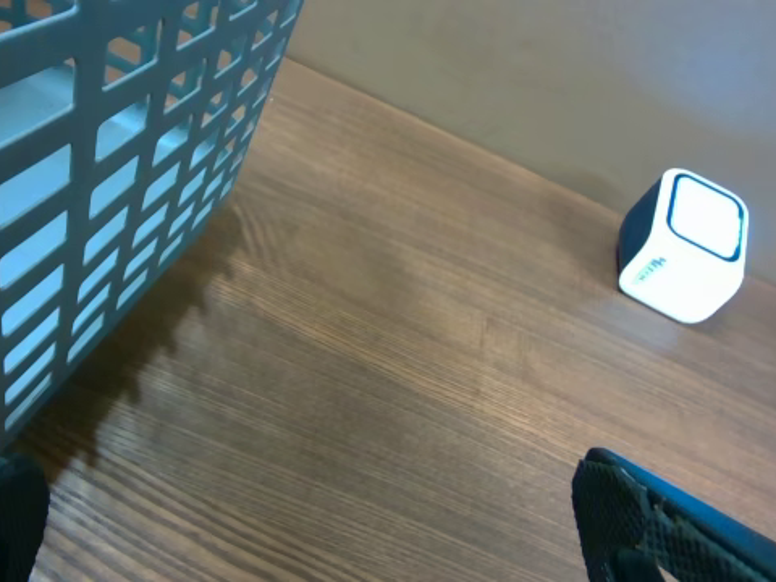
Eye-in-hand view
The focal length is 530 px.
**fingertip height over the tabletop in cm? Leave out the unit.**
17.2

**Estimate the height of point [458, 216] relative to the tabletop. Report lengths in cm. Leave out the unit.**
0.0

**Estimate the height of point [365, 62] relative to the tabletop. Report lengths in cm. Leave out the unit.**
2.9

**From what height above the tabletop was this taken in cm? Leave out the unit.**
26.1

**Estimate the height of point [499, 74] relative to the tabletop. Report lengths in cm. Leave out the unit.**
7.8

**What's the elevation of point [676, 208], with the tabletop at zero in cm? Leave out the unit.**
7.4

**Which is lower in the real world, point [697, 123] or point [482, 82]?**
point [482, 82]

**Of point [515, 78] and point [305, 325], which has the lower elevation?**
point [305, 325]

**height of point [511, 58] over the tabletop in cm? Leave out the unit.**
9.8

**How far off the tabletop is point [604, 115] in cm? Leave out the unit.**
8.7

